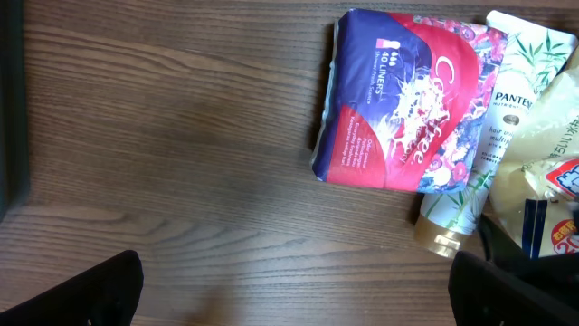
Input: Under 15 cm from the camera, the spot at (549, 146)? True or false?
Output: false
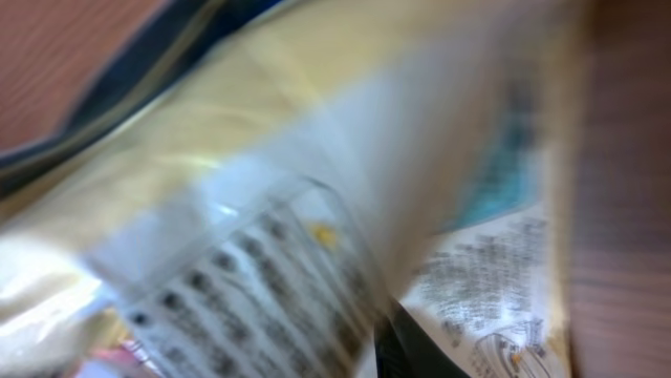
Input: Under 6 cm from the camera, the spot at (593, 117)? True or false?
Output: false
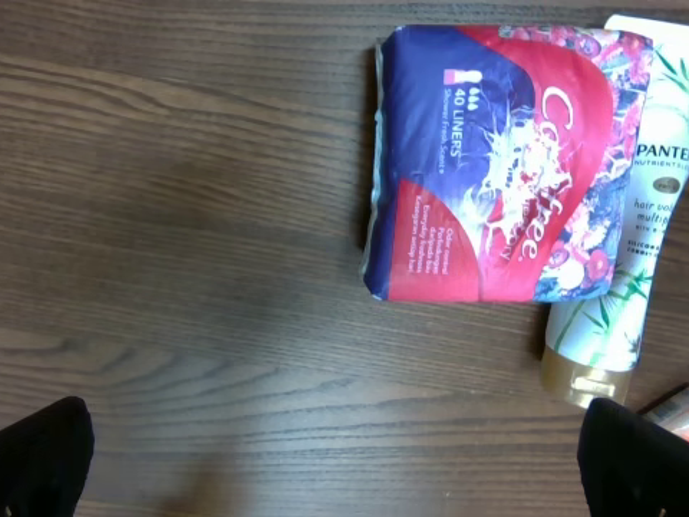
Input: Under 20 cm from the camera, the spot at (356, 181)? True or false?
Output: false
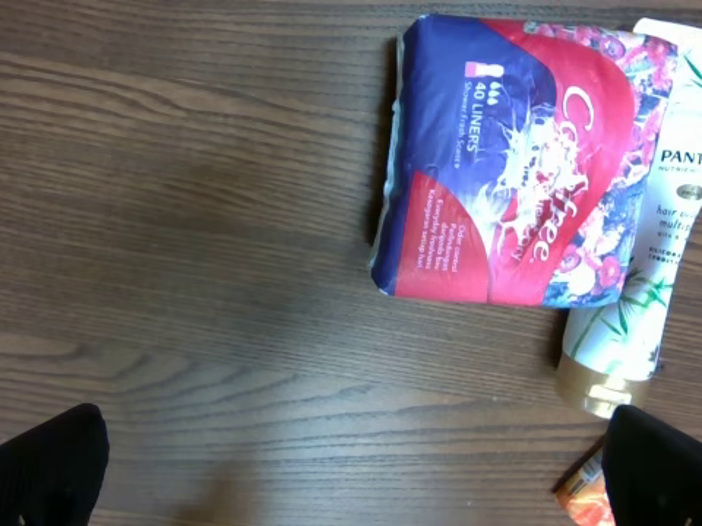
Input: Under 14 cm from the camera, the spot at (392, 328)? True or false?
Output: false
